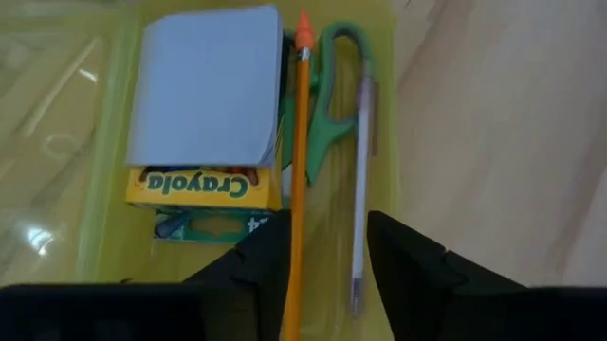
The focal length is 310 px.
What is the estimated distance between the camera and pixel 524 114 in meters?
0.20

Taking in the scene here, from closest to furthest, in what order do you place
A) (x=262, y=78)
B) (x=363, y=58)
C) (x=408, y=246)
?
(x=408, y=246) < (x=262, y=78) < (x=363, y=58)

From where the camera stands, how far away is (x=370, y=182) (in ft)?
0.64

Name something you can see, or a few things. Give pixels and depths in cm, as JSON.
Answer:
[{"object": "yellow crayon box", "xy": [202, 188], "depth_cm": 15.5}, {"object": "pale blue notepad", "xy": [206, 85], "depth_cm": 15.6}, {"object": "orange pencil", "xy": [298, 151], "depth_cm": 17.5}, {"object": "purple pen", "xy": [360, 180], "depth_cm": 17.9}]

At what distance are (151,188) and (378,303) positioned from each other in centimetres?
14.4

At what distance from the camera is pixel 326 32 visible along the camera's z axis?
0.19 m

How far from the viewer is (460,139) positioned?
20.1cm

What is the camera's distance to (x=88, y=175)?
18.4 cm

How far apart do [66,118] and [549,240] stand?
1.032 ft

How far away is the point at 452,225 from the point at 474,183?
0.03m

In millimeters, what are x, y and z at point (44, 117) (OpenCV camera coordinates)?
(-166, -36, 193)

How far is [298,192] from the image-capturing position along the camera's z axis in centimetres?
17.3

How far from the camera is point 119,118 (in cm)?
17.1

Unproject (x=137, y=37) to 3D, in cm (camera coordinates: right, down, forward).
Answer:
(-10.0, -8.2, 18.2)

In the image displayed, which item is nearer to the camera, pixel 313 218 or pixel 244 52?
pixel 244 52

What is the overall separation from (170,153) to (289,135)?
0.07m

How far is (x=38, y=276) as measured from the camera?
0.579 feet

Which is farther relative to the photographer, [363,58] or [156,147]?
[363,58]
